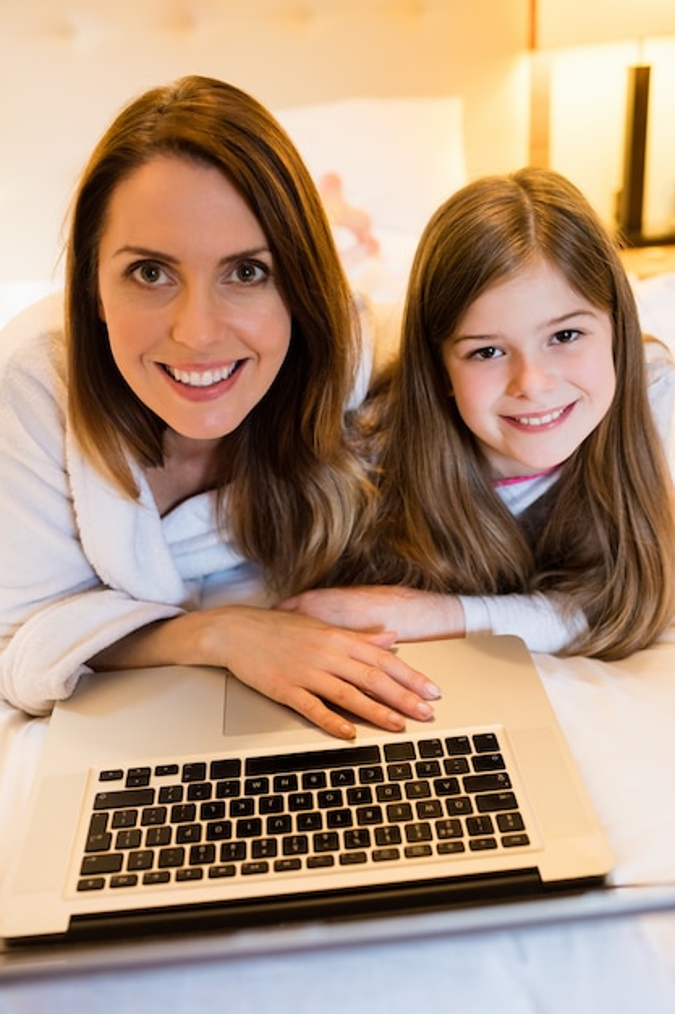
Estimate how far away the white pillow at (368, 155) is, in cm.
193.6
